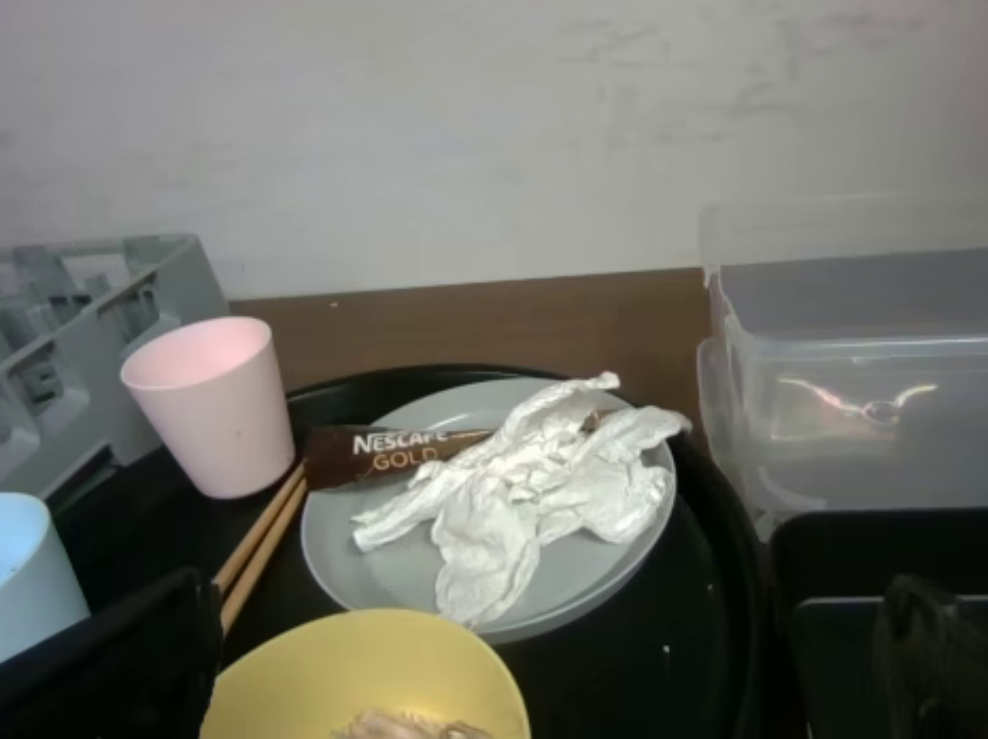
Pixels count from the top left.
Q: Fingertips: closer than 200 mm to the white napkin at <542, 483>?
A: No
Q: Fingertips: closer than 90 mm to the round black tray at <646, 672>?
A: No
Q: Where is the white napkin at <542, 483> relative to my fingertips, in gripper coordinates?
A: 2 mm left, 122 mm down, 204 mm forward
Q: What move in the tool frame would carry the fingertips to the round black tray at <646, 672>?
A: 39 mm right, 152 mm down, 120 mm forward
